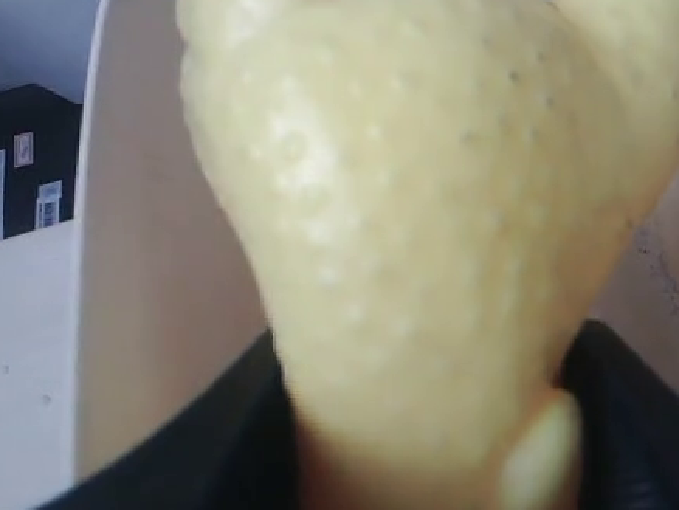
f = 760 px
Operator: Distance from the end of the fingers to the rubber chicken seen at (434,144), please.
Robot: roughly 5 centimetres
